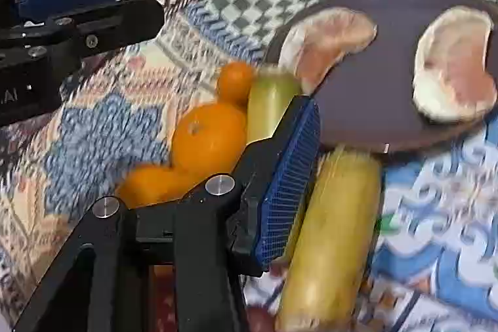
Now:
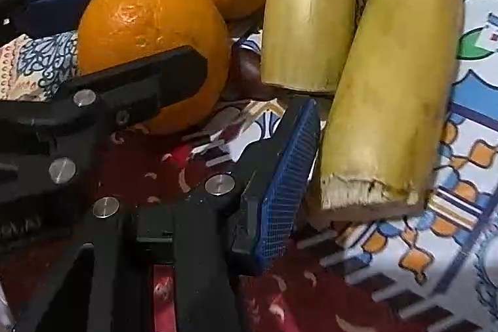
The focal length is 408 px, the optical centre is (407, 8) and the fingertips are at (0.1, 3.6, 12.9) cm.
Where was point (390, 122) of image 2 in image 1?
[323, 286]
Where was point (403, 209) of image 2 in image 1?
out of view
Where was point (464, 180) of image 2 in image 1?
[375, 317]
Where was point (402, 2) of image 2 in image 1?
[332, 207]
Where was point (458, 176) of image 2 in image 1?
[371, 314]
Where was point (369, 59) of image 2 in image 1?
[310, 245]
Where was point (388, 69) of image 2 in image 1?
[322, 253]
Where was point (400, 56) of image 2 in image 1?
[330, 245]
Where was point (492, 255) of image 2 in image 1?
out of view
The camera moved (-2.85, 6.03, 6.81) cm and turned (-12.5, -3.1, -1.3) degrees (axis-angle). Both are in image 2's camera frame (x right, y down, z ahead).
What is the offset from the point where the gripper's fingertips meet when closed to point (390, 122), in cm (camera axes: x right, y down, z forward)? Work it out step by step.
Match in image 1: (323, 286)
Lens distortion: too large to triangulate
Depth by eye: about 11.7 cm
Right of the camera = (x - centre x) * depth / focal length = (390 - 407) * 11.7 / 408 = -0.5 cm
Down from the camera = (y - centre y) * depth / focal length = (122 - 8) * 11.7 / 408 = 3.3 cm
Offset = (right, down, depth) - fingertips = (-0.5, 3.3, 11.7) - (0.1, 3.6, 12.9) = (-0.6, -0.3, -1.2) cm
Between the fingers? yes
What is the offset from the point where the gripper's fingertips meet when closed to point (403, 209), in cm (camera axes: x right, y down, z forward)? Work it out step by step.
Match in image 1: out of view, so can't triangulate
Depth by eye: about 11.2 cm
Right of the camera: about -0.1 cm
Down from the camera: about 6.0 cm
Offset = (right, down, depth) - fingertips = (-0.1, 6.0, 11.2) - (0.1, 3.6, 12.9) = (-0.2, 2.4, -1.7) cm
Between the fingers? no
